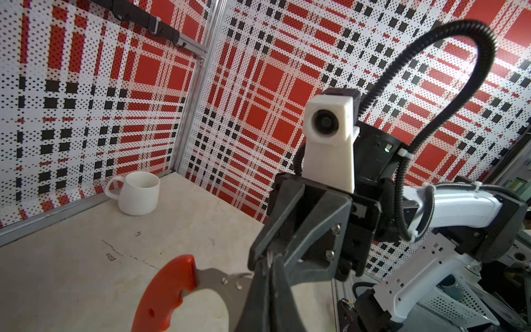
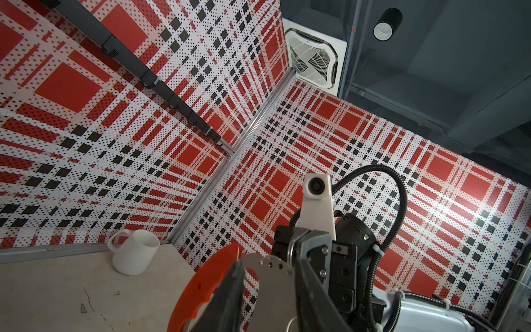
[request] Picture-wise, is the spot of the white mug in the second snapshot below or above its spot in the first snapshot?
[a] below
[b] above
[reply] a
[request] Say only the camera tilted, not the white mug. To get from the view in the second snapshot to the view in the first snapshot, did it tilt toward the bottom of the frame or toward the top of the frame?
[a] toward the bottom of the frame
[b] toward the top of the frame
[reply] a
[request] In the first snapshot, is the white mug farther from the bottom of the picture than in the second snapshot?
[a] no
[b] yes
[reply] b
